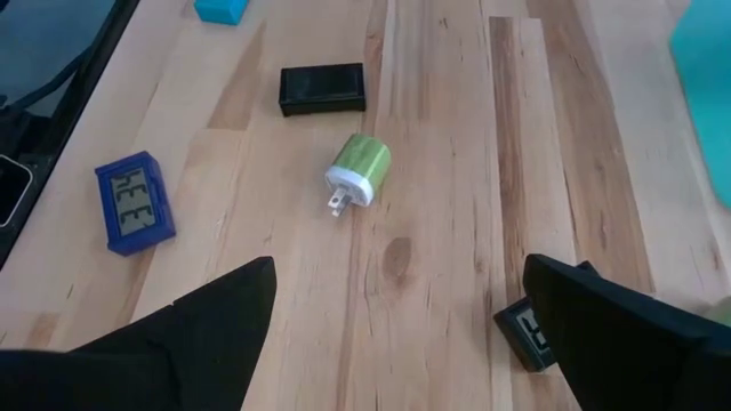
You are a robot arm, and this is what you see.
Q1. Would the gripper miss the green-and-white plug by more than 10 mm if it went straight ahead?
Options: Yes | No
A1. Yes

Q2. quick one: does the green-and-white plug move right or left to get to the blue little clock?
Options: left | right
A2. left

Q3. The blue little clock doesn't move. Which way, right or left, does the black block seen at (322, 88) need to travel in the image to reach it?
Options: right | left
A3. left

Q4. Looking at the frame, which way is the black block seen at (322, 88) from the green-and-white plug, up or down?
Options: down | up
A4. up

